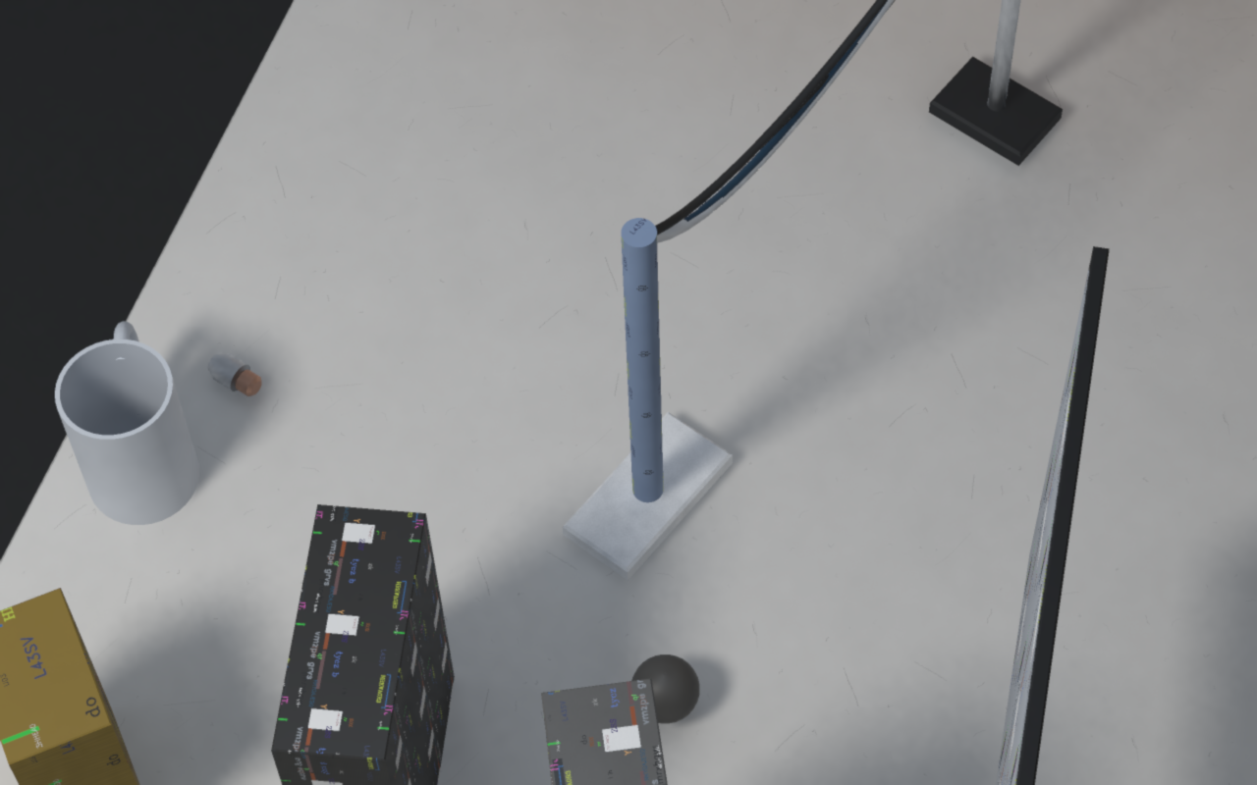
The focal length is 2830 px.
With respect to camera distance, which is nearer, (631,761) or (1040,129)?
(631,761)

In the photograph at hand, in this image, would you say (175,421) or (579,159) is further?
(579,159)

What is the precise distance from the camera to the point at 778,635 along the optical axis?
179.2cm

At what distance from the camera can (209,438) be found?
187.7cm

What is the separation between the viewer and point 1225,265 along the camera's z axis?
6.332ft

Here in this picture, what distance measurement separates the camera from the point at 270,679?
5.852 ft

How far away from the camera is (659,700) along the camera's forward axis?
68.10 inches

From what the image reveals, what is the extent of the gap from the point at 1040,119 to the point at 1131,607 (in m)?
0.377

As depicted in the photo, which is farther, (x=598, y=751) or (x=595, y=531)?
(x=595, y=531)

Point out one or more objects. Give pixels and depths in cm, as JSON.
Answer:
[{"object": "ball", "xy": [671, 686], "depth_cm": 172.9}, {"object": "mug", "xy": [121, 402], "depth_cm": 184.5}]

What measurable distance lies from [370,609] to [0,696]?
220 millimetres

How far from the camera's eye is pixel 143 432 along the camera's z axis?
1.756 m

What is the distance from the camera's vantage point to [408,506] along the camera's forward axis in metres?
1.846

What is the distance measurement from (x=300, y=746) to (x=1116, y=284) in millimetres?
697

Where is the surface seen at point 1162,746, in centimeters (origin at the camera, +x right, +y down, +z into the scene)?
(32.9, 21.8, 174.6)

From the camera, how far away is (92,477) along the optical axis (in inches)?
71.01

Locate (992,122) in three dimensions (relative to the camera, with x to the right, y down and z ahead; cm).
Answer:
(25.4, -18.9, 197.9)

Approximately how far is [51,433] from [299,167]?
2.313 feet
